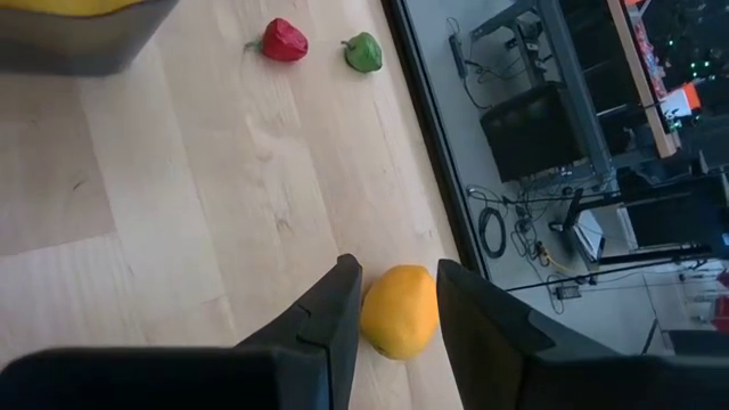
Relative to the camera, the green pepper at (362, 51) sits at a depth of 33.9 cm.
The arm's lateral step to align the jaws with the green pepper at (362, 51) is 1.5 cm left.
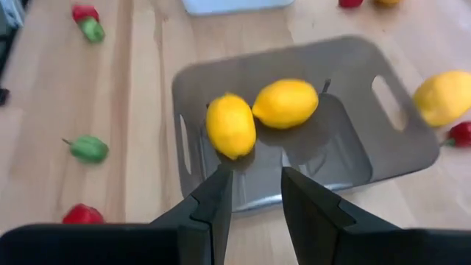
Relative to the camera, the green pepper at (89, 149) sits at a depth of 25.9 cm.
The arm's lateral step to align the jaws with the green pepper at (89, 149) is 17.4 cm left.
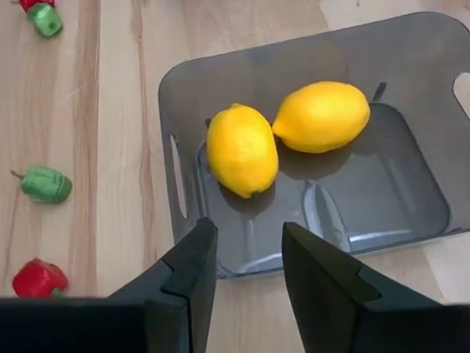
Relative to the camera, the lemon at (322, 119) sits at a depth of 21.5 cm.
The arm's lateral step to align the jaws with the green pepper at (46, 185) is 15.3 cm left.
